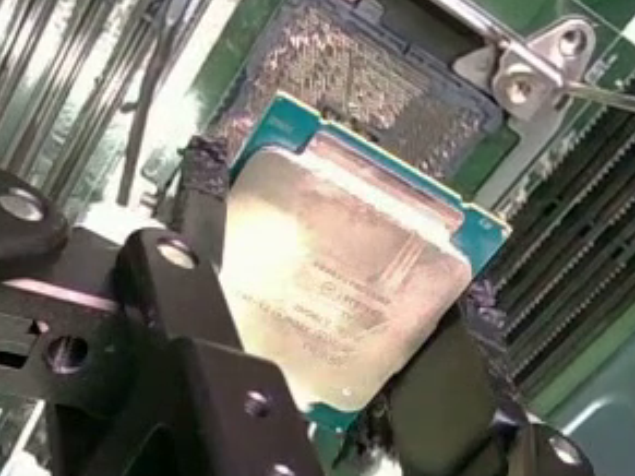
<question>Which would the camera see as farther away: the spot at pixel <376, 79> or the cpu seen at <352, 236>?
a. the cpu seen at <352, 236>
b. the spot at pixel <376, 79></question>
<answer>b</answer>
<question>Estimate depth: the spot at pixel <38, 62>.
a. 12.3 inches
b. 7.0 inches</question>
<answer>b</answer>
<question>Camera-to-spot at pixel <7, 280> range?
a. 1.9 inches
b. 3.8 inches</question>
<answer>b</answer>
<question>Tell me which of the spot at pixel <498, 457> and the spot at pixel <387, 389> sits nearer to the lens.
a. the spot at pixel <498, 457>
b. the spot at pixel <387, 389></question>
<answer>a</answer>
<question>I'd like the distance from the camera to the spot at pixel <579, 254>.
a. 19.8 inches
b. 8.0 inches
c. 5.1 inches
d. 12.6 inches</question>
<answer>b</answer>
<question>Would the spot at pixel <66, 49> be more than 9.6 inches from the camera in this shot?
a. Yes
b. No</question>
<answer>b</answer>
